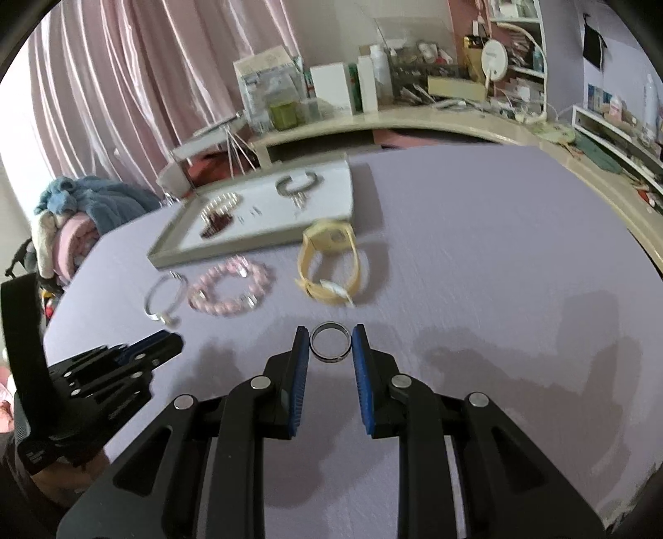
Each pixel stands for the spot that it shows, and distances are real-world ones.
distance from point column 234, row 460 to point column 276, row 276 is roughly 21.7 centimetres
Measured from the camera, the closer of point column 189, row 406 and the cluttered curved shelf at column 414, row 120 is point column 189, row 406.
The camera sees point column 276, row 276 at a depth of 25.6 centimetres.
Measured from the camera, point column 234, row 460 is 4.6 centimetres away.
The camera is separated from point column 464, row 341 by 16.8 centimetres.
